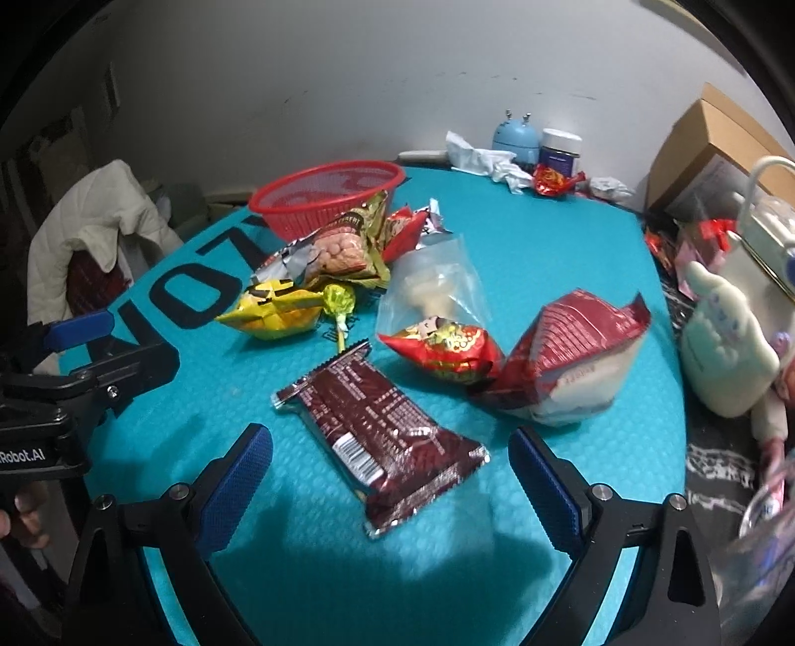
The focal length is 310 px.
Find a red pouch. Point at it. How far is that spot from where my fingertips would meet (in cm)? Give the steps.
Where the fingertips would meet: at (394, 423), depth ~ 12.9 cm
Red pouch: at (456, 353), depth ~ 15.4 cm
Forward = object depth - fingertip depth = 15.4 - 12.9 = 2.5 cm
Right of the fingertips ~ 3.2 cm
Down from the fingertips ~ -3.0 cm
Distance = sqrt(forward**2 + right**2 + down**2) = sqrt(2.5**2 + 3.2**2 + (-3.0)**2) = 5.0 cm
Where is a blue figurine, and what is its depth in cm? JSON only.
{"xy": [515, 135], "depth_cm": 38.2}
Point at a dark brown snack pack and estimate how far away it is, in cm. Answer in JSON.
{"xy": [398, 460], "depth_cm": 12.6}
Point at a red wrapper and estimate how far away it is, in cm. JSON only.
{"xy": [550, 182], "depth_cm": 35.6}
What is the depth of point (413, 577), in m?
0.105
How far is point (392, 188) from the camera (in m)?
0.272
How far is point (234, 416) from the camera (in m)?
0.173
